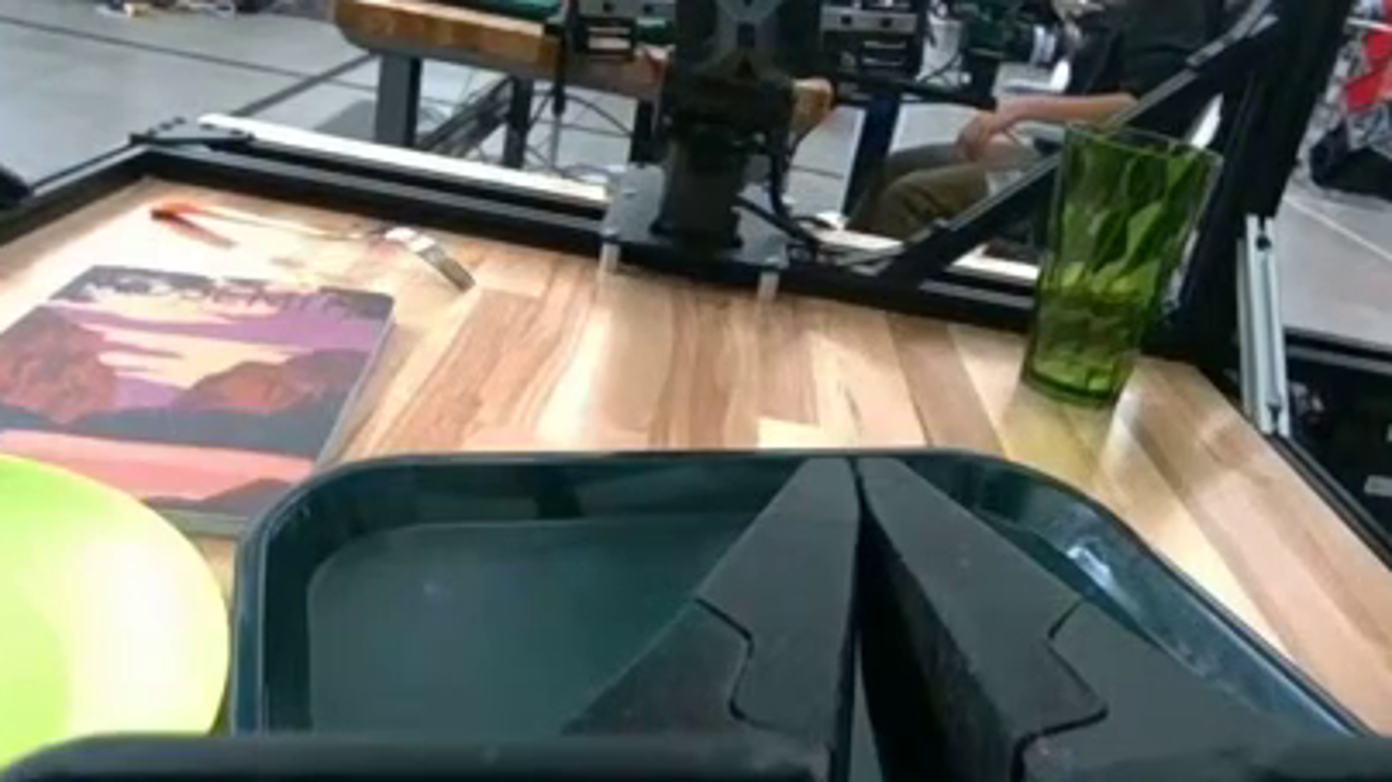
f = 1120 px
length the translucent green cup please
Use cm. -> 16.4
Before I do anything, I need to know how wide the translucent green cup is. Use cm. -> 7.3
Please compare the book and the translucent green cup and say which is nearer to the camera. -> book
